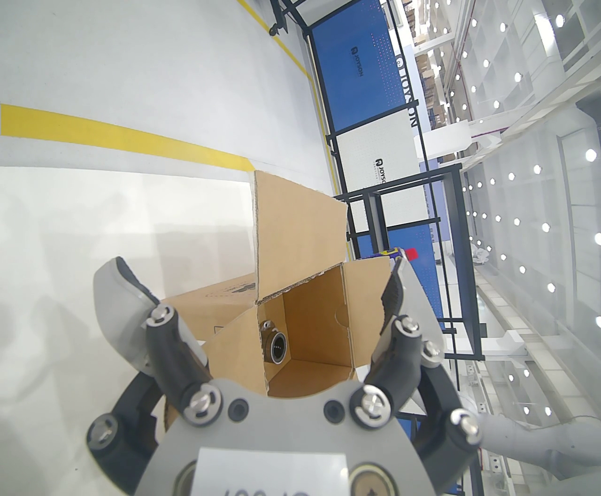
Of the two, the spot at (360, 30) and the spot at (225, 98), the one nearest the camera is the spot at (225, 98).
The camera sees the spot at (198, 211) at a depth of 36 cm.
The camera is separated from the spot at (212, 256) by 38 cm.
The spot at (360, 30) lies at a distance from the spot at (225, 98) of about 258 cm.
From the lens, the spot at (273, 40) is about 216 cm away.
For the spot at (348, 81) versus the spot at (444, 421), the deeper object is the spot at (348, 81).
